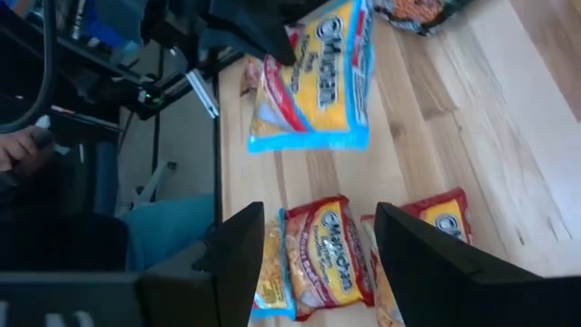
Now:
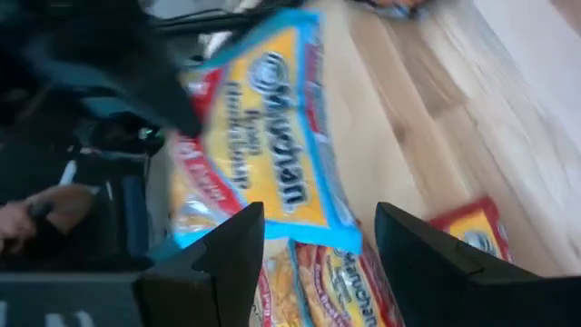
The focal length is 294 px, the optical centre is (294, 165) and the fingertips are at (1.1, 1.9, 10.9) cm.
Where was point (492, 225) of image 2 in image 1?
[462, 213]
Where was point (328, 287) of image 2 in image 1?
[311, 253]
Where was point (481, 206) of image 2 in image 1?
[454, 197]
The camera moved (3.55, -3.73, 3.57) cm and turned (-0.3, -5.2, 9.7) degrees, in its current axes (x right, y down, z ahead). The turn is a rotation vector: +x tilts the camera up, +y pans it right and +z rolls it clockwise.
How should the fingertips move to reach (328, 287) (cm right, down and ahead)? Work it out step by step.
Match in image 1: (311, 253)
Lens distortion: small
Corrected for the turn = (311, 253) rotated by (0.3, 5.2, -9.7) degrees = (352, 246)
Parallax in y = 246 - 287 = -41 px
Pixels from centre = 246 - 165 = 81 px
Depth = (focal length * move down - pixels from centre * move ahead) / parallax = (294 * (-3.73) - 81 * 3.57) / (-41) = (-1096.62 - 289.17) / (-41) = -1385.79 / (-41) = 33.8 cm
Right of the camera = (x - centre x) * depth / focal length = (328 - 294) * 33.8 / 294 = 3.9 cm
Down from the camera = (y - centre y) * depth / focal length = (287 - 165) * 33.8 / 294 = 14.0 cm
Offset = (right, down, depth) - fingertips = (3.9, 14.0, 33.8) - (1.1, 1.9, 10.9) = (2.8, 12.1, 22.9) cm
Between the fingers? no
